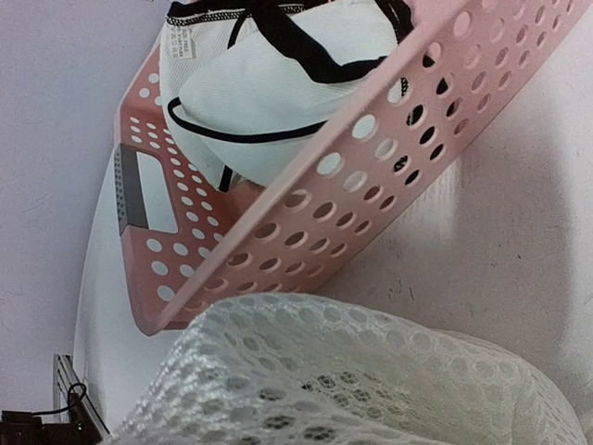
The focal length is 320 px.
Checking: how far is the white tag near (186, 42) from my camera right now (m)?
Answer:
about 0.193 m
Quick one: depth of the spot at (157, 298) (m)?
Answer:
about 0.129 m
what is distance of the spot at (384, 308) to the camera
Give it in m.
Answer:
about 0.140 m
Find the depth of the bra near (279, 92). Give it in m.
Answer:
about 0.168 m
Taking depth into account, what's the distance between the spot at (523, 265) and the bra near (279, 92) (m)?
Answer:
about 0.149 m
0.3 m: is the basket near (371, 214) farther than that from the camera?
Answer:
no
